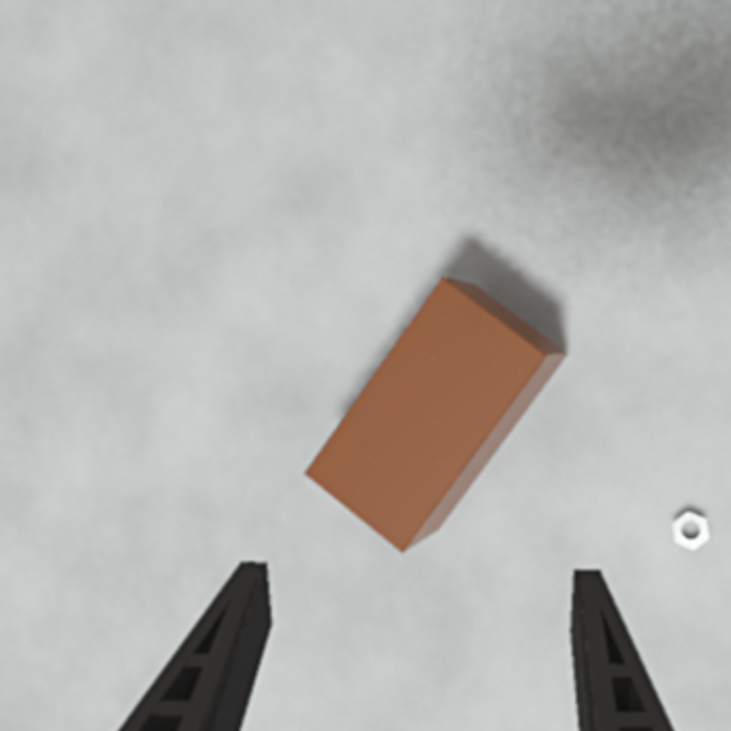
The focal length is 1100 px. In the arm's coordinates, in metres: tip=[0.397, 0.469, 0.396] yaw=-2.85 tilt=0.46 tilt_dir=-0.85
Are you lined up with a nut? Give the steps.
Nut: at (690, 518)
Spot straight below the gripper: (613, 439)
Offset right in the image ≈ 0.032 m
Offset up in the image ≈ -0.029 m
Image right, in the arm's axes = (cos(yaw), sin(yaw)) = (cos(-2.85), sin(-2.85)) = (-0.958, -0.287)
Image up, in the arm's axes = (-sin(yaw), cos(yaw)) = (0.287, -0.958)
Move = offset right × image right + offset up × image up = 0.032 × (-0.958, -0.287) + (-0.029) × (0.287, -0.958) = (-0.039, 0.019) m
Target = tip + move = (0.397, 0.469) + (-0.039, 0.019) = (0.358, 0.488) m
Distance to move = √((-0.039)² + 0.019²) = 0.043 m
Lined up (within 0.02 m)? 0.043 ≥ 0.02, so no
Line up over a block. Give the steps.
Block: at (435, 414)
Spot straight below the gripper: (613, 439)
Offset right in the image ≈ -0.061 m
Offset up in the image ≈ 0.012 m
Image right, in the arm's axes = (cos(yaw), sin(yaw)) = (cos(-2.85), sin(-2.85)) = (-0.958, -0.287)
Image up, in the arm's axes = (-sin(yaw), cos(yaw)) = (0.287, -0.958)
Move = offset right × image right + offset up × image up = -0.061 × (-0.958, -0.287) + 0.012 × (0.287, -0.958) = (0.062, 0.006) m
Target = tip + move = (0.397, 0.469) + (0.062, 0.006) = (0.459, 0.475) m
Distance to move = √(0.062² + 0.006²) = 0.062 m
Lined up to begin with (within 0.02 m)? 0.062 ≥ 0.02, so no
